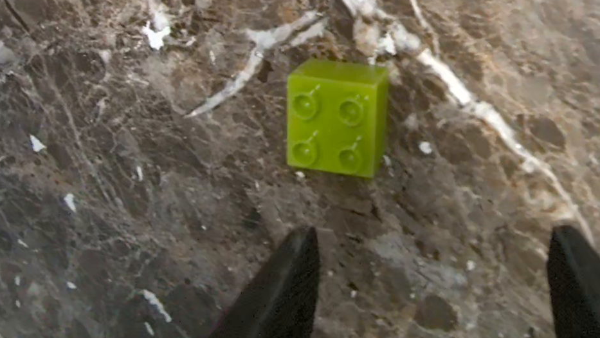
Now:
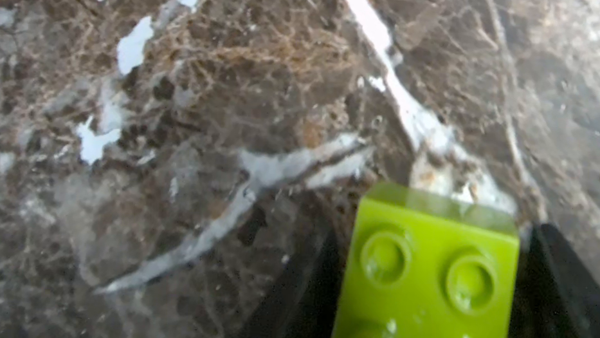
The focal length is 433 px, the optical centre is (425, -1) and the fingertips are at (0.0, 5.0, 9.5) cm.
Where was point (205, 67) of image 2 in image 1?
out of view
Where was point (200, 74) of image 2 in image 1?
out of view
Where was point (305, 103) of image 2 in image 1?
out of view
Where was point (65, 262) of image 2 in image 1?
[162, 104]
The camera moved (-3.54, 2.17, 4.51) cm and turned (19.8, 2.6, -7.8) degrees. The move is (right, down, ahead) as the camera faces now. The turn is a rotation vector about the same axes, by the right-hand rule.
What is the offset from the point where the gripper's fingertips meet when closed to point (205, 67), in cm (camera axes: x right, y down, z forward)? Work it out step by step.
Match in image 1: out of view, so can't triangulate
Depth by eye ≈ 11.3 cm
Right of the camera = (x - centre x) · depth / focal length = (205 - 425) · 11.3 / 433 = -5.7 cm
Down from the camera = (y - centre y) · depth / focal length = (67 - (-1)) · 11.3 / 433 = 1.8 cm
Offset = (right, down, depth) - fingertips = (-5.7, 1.8, 11.3) - (0.0, 5.0, 9.5) = (-5.7, -3.2, 1.8) cm
Between the fingers? no
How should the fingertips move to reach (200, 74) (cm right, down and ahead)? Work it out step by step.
Match in image 1: out of view, so can't triangulate
Depth by eye ≈ 11.2 cm
Right of the camera = (x - centre x) · depth / focal length = (200 - 425) · 11.2 / 433 = -5.8 cm
Down from the camera = (y - centre y) · depth / focal length = (74 - (-1)) · 11.2 / 433 = 1.9 cm
Offset = (right, down, depth) - fingertips = (-5.8, 1.9, 11.2) - (0.0, 5.0, 9.5) = (-5.8, -3.1, 1.7) cm
Between the fingers? no
